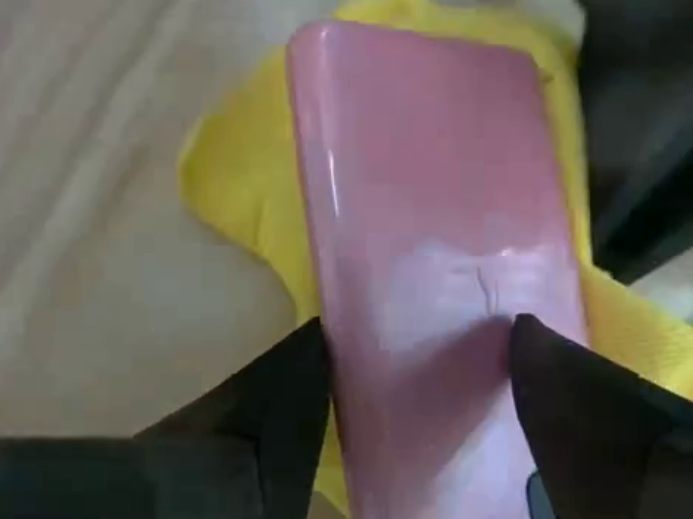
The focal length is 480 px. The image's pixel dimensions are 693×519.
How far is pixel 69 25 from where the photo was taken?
0.391 feet

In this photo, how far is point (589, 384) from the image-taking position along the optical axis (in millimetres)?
71

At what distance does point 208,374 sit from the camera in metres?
0.112

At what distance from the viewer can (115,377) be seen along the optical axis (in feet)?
0.354

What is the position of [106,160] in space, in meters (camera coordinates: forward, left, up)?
(0.116, 0.055, 0.023)

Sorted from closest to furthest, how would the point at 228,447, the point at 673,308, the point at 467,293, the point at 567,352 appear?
the point at 228,447 < the point at 567,352 < the point at 467,293 < the point at 673,308

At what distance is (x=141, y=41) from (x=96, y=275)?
58mm

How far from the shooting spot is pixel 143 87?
4.74 inches

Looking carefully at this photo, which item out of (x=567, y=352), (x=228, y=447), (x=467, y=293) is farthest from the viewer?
(x=467, y=293)

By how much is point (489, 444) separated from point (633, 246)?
0.210 feet

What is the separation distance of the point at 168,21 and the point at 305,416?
0.341ft

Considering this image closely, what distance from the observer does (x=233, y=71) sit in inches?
4.97

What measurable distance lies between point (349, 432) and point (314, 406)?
0.013m

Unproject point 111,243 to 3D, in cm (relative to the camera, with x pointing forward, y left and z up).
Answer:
(11.2, 5.2, 0.4)

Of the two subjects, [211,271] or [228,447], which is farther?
[211,271]

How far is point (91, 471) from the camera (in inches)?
1.44

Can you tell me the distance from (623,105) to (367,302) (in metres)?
0.079

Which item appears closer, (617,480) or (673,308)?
(617,480)

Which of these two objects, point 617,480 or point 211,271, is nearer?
point 617,480

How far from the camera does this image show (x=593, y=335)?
0.388 feet

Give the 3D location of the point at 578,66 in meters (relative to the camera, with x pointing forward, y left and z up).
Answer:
(0.122, -0.062, 0.051)

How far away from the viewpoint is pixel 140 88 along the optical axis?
12.0 centimetres
